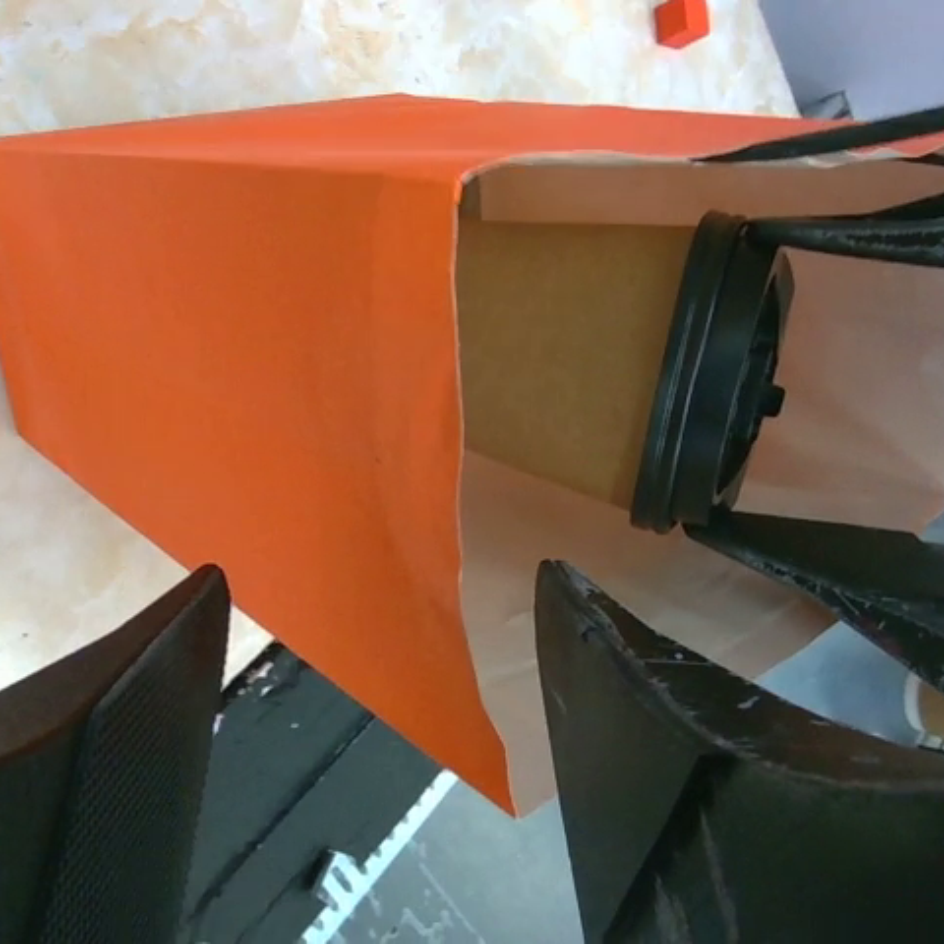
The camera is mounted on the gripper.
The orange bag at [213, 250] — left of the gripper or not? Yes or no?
yes
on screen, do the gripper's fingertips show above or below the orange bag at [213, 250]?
below
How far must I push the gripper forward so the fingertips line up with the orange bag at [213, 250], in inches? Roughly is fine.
roughly 2 in
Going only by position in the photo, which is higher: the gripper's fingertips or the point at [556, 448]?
the point at [556, 448]
